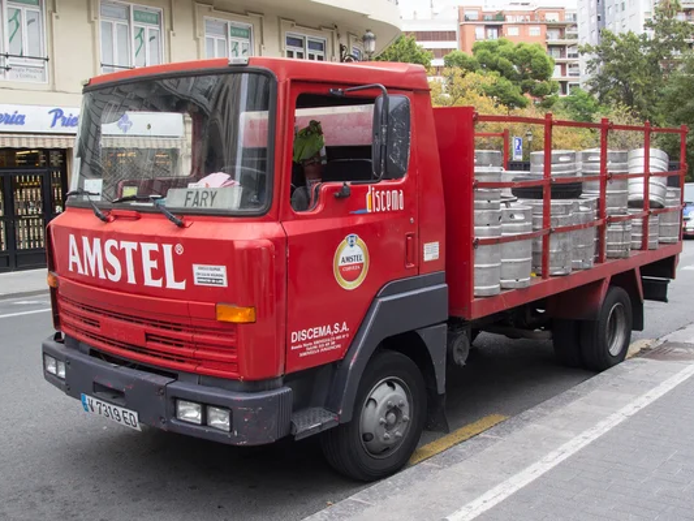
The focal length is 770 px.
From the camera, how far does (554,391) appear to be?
6608 millimetres

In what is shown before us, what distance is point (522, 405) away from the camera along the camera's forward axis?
244 inches

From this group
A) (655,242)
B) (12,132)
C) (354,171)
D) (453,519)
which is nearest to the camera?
(453,519)

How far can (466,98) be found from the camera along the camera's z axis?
31370 millimetres

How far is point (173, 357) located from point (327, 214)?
42.8 inches

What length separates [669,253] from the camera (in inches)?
311

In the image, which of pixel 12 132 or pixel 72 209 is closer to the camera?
pixel 72 209

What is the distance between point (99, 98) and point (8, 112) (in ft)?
42.3

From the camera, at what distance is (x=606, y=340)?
6838 millimetres

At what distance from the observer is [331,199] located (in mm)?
4059

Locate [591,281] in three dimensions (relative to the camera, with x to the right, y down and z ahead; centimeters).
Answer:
(207, 18, 650)

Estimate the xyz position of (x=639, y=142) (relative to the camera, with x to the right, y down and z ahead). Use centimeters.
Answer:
(284, -114, 746)

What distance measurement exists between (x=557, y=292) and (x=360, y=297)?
237cm

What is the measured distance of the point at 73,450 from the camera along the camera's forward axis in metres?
5.15

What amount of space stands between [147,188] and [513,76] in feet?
231

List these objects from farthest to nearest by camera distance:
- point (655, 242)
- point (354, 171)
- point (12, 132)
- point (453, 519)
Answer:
1. point (12, 132)
2. point (655, 242)
3. point (354, 171)
4. point (453, 519)

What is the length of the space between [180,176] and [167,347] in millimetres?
913

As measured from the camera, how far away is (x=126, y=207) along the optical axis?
168 inches

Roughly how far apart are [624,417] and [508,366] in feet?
7.58

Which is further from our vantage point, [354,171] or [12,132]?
[12,132]

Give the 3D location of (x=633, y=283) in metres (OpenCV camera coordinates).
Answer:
(2.74, 0.22, 7.37)

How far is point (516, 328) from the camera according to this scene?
262 inches

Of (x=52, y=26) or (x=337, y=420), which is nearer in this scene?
(x=337, y=420)
